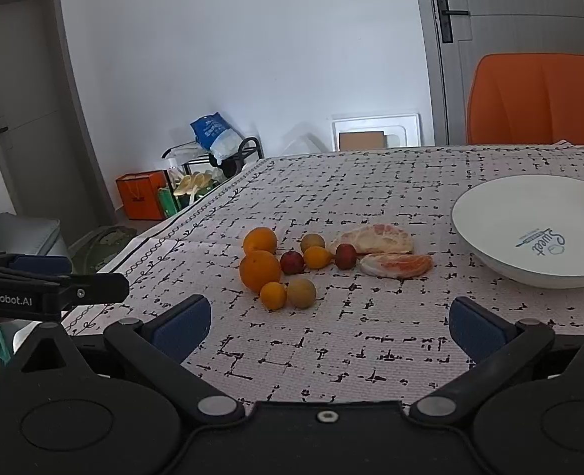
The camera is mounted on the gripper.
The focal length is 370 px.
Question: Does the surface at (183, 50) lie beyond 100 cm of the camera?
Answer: Yes

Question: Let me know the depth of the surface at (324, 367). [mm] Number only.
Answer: 264

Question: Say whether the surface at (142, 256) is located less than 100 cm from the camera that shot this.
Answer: Yes

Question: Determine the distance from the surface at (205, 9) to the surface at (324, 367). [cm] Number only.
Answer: 219.8

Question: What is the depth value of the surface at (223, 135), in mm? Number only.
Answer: 2076

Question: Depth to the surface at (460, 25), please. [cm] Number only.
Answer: 140.7

